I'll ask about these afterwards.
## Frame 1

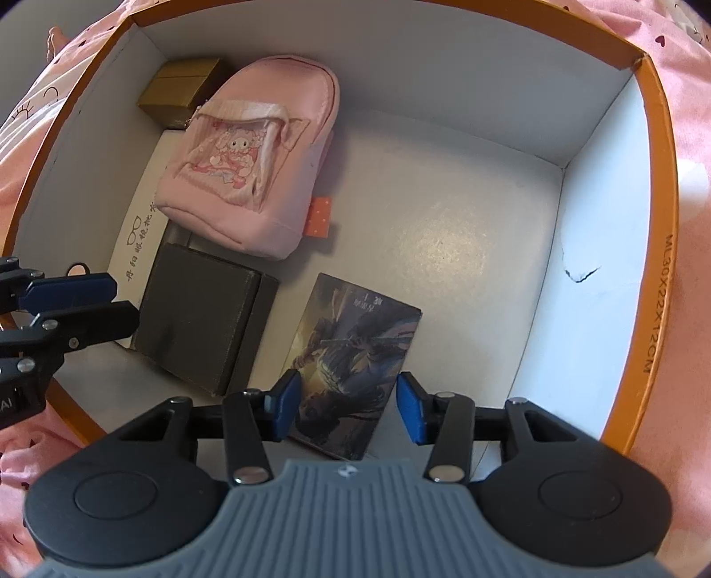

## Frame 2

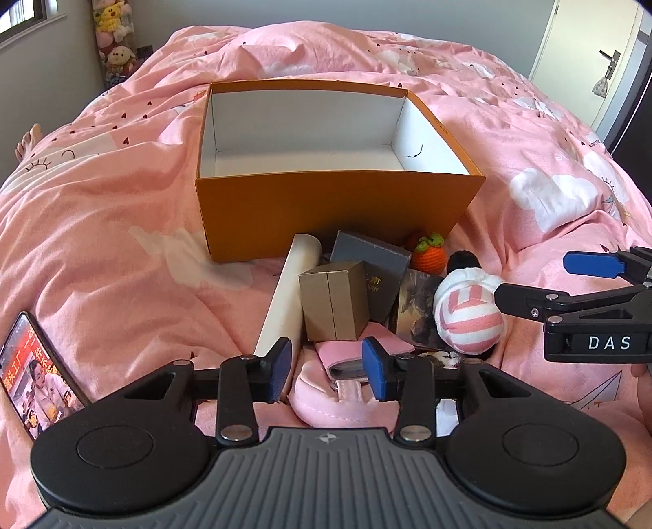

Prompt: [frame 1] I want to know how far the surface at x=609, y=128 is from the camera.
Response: It's 10.4 cm away.

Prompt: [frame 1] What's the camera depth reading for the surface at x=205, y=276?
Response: That's 16.4 cm.

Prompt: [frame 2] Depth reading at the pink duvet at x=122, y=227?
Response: The camera is 24.8 cm from the pink duvet at x=122, y=227.

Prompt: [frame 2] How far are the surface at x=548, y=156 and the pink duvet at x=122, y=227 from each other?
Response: About 59.0 cm apart.

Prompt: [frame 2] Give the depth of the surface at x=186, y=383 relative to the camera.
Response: That's 8.0 cm.

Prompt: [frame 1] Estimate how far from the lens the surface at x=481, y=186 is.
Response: Looks like 17.2 cm.

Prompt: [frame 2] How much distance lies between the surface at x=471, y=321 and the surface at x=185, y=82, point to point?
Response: My estimate is 69.6 cm.

